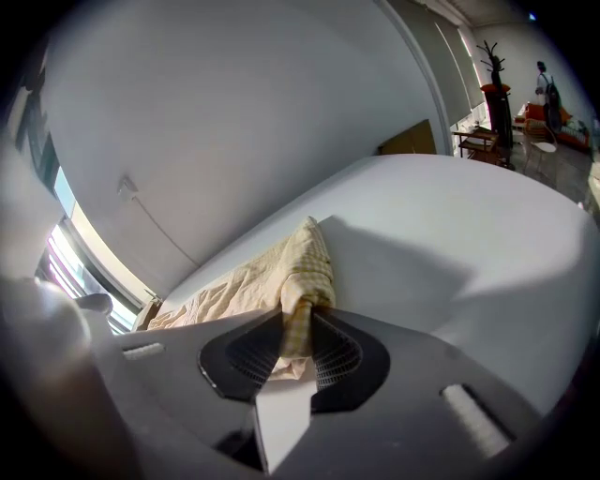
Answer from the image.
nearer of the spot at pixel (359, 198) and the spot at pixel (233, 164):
the spot at pixel (359, 198)
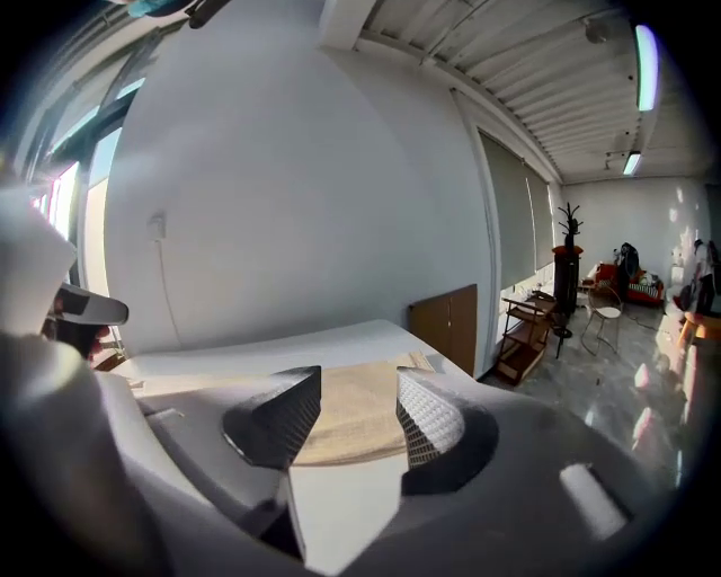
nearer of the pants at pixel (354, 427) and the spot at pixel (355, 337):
the pants at pixel (354, 427)
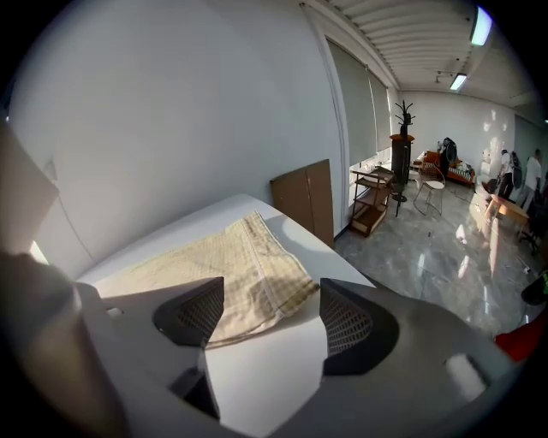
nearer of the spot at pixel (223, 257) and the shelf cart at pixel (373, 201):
the spot at pixel (223, 257)
